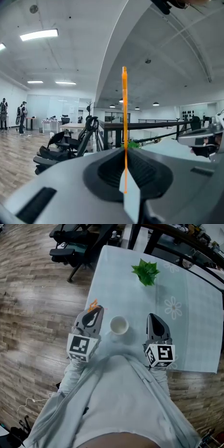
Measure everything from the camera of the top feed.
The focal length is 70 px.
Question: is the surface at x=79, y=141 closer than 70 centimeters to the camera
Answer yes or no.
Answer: no

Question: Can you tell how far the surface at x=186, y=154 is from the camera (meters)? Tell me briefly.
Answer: The camera sees the surface at x=186, y=154 at a depth of 0.374 meters.

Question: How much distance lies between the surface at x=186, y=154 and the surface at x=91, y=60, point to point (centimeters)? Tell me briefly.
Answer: Going straight from the surface at x=186, y=154 to the surface at x=91, y=60 covers 422.8 centimeters.

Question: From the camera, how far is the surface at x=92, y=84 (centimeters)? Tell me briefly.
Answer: The camera is separated from the surface at x=92, y=84 by 518.2 centimeters.

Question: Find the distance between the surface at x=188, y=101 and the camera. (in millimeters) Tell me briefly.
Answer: The surface at x=188, y=101 appears at a camera distance of 3567 millimeters.

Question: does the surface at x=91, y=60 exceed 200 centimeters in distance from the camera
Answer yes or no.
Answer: yes

